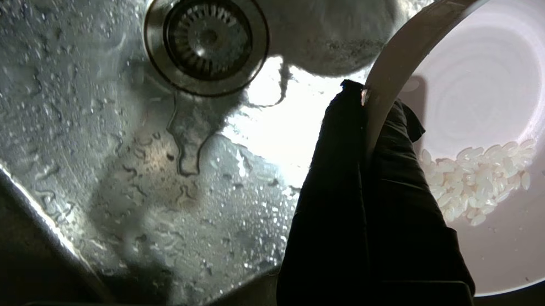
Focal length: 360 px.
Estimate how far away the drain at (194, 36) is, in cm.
34.8
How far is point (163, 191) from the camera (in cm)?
38.8
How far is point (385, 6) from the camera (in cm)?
38.5
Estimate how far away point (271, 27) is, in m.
0.366
